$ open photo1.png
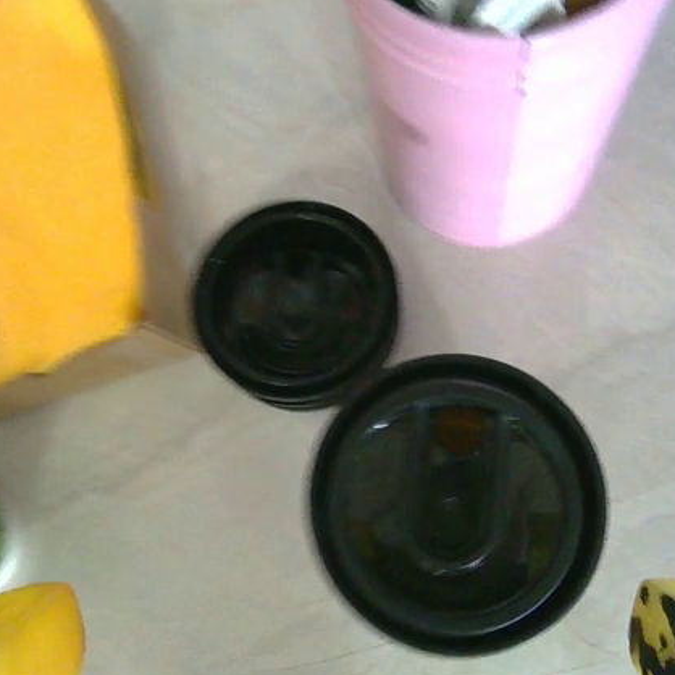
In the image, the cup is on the right.
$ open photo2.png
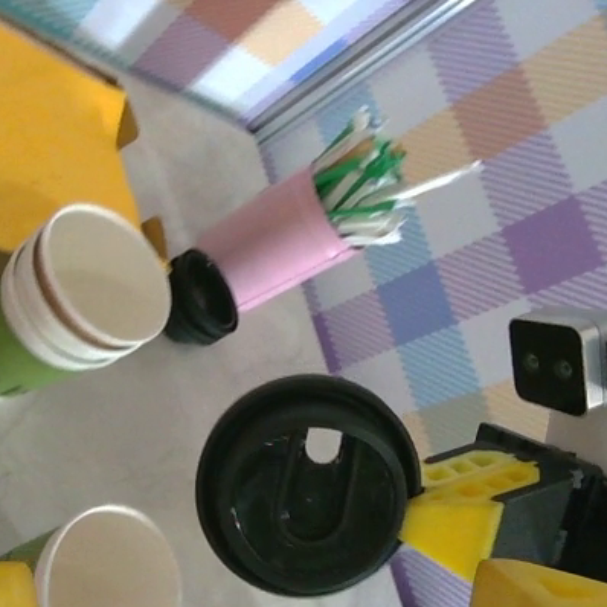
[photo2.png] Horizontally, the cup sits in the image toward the left.
